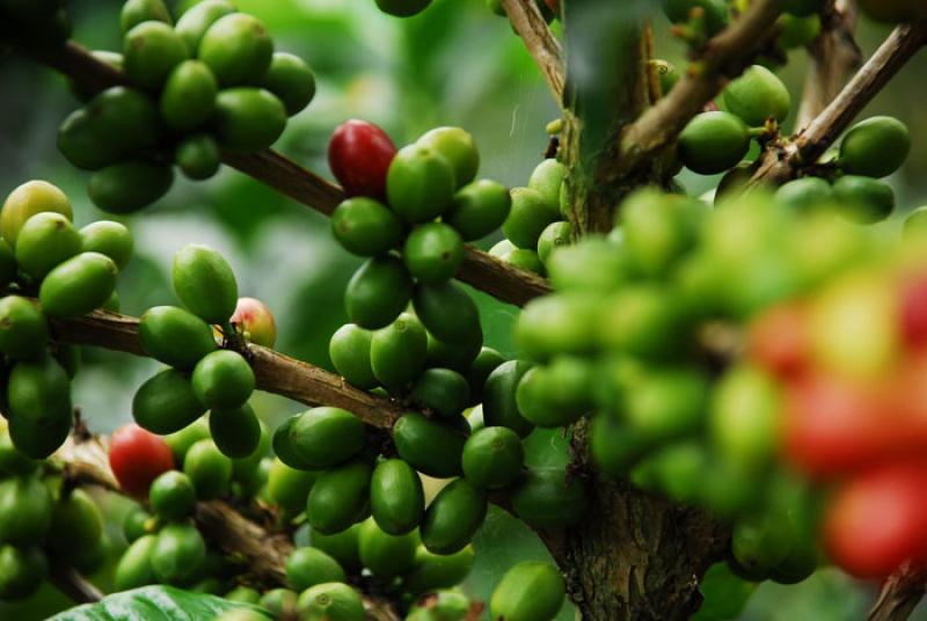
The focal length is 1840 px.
1. Judging from the image, how far is the cluster of coffee cherries at (x=204, y=353) from the twig at (x=303, y=181)? Tell me briefly.
Estimated: 5.2 cm.
2. Guess how far the glossy green berry at (x=420, y=183) is from the lens. Tell me briefly.
Depth: 33.7 cm.
3. Looking at this photo, what's the depth of the cluster of coffee cherries at (x=204, y=353)? Tell me briefly.
37.9 cm from the camera.
4. What's the camera's distance to the twig at (x=303, y=181)? Tell me briefly.
Its depth is about 34.7 cm.
5. the depth at the green coffee cherry at (x=130, y=185)? Tell me briefly.
About 33.3 cm.
6. Estimate the distance between the camera and the ripe red berry at (x=360, y=158). Tell me briefly.
The depth is 34.8 cm.
